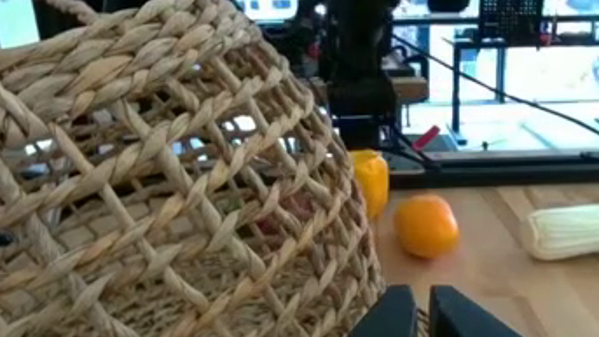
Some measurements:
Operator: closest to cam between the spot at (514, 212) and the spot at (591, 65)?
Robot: the spot at (514, 212)
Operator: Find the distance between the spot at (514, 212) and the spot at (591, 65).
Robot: 329.5 centimeters
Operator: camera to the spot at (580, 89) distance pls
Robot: 346.6 centimeters
